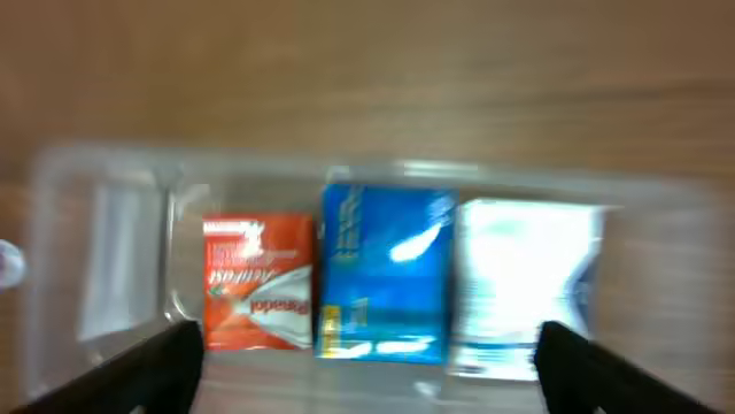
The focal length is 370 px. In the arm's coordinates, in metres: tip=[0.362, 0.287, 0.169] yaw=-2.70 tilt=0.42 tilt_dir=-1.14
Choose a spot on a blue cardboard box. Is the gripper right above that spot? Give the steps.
Blue cardboard box: pixel (385, 276)
Where the gripper would land: (364, 260)
Error right in the picture: about 0.013 m
Error up in the picture: about -0.010 m
Picture right, in the arm's axes = (cos(yaw), sin(yaw)) = (cos(-2.70), sin(-2.70)) = (-0.904, -0.427)
Picture up, in the arm's axes = (-sin(yaw), cos(yaw)) = (0.427, -0.904)
Move = error right * picture right + error up * picture up = 0.013 * (-0.904, -0.427) + (-0.010) * (0.427, -0.904) = (-0.016, 0.003) m
New position = tip + move = (0.362, 0.287) + (-0.016, 0.003) = (0.346, 0.290) m
Length of the move = sqrt((-0.016)^2 + 0.003^2) = 0.016 m
Lined up (within 0.02 m)? 0.016 < 0.02, so yes
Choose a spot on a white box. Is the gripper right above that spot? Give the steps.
White box: pixel (523, 282)
Where the gripper would land: (364, 260)
Error right in the picture: about 0.094 m
Error up in the picture: about -0.011 m
Picture right, in the arm's axes = (cos(yaw), sin(yaw)) = (cos(-2.70), sin(-2.70)) = (-0.904, -0.427)
Picture up, in the arm's axes = (-sin(yaw), cos(yaw)) = (0.427, -0.904)
Move = error right * picture right + error up * picture up = 0.094 * (-0.904, -0.427) + (-0.011) * (0.427, -0.904) = (-0.090, -0.030) m
New position = tip + move = (0.362, 0.287) + (-0.090, -0.030) = (0.272, 0.257) m
Length of the move = sqrt((-0.090)^2 + (-0.030)^2) = 0.095 m
Lined up (within 0.02 m)? 0.095 >= 0.02, so no
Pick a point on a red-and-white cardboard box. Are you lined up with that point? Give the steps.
Red-and-white cardboard box: pixel (258, 282)
Where the gripper would land: (364, 260)
Error right in the picture: about -0.066 m
Error up in the picture: about -0.014 m
Picture right, in the arm's axes = (cos(yaw), sin(yaw)) = (cos(-2.70), sin(-2.70)) = (-0.904, -0.427)
Picture up, in the arm's axes = (-sin(yaw), cos(yaw)) = (0.427, -0.904)
Move = error right * picture right + error up * picture up = -0.066 * (-0.904, -0.427) + (-0.014) * (0.427, -0.904) = (0.054, 0.041) m
New position = tip + move = (0.362, 0.287) + (0.054, 0.041) = (0.416, 0.328) m
Length of the move = sqrt(0.054^2 + 0.041^2) = 0.068 m
Lined up (within 0.02 m)? 0.068 >= 0.02, so no
